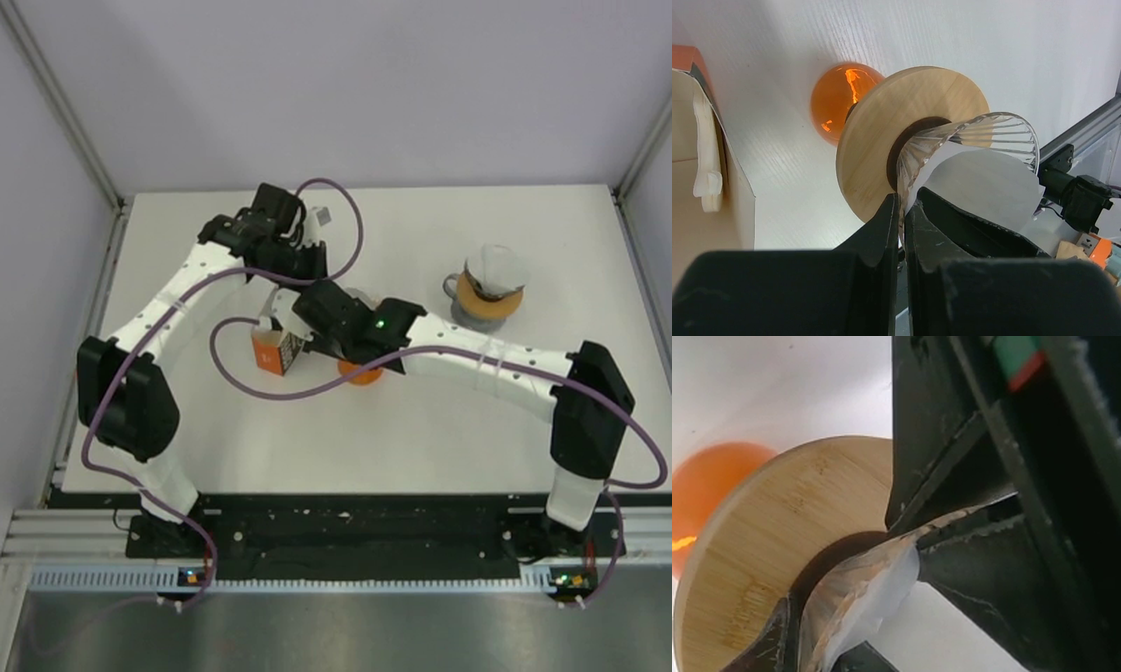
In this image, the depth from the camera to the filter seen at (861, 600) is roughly 12.3 centimeters.
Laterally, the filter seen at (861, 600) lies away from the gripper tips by 1.2 centimeters to the right.
